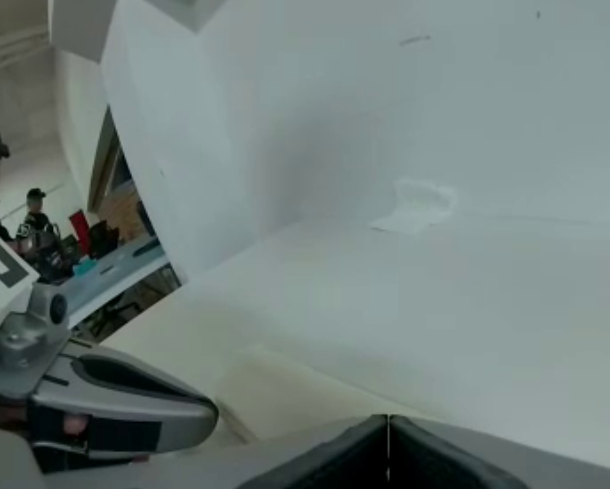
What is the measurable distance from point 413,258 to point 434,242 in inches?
1.83

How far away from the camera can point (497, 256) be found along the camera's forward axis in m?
0.252

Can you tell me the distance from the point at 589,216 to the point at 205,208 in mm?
837

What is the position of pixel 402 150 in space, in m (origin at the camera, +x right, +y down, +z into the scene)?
(0.151, -0.159, 0.412)

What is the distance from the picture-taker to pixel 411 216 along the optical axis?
0.431 metres

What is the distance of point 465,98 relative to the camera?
0.308 m

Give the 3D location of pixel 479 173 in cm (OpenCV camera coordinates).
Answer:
(24.4, -11.3, 33.2)

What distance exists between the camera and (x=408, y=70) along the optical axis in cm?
35.1

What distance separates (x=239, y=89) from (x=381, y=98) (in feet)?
1.312

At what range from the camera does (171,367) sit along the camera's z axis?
297 millimetres

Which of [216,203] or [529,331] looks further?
[216,203]

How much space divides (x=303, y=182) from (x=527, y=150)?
45.3 cm

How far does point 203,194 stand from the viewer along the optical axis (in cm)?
76.0

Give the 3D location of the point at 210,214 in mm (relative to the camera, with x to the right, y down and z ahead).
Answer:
(-261, -85, 776)

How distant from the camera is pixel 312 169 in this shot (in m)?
0.582

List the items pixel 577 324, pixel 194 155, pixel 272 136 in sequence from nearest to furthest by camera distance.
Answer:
pixel 577 324 → pixel 272 136 → pixel 194 155

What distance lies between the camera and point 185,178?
72.8 centimetres

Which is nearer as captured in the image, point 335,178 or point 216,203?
point 335,178

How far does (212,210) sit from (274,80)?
1.244ft

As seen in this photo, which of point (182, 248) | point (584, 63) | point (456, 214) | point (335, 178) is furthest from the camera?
point (182, 248)

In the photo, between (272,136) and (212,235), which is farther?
(212,235)

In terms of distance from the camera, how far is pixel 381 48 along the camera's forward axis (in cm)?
36.7

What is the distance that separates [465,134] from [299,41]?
35.6 centimetres
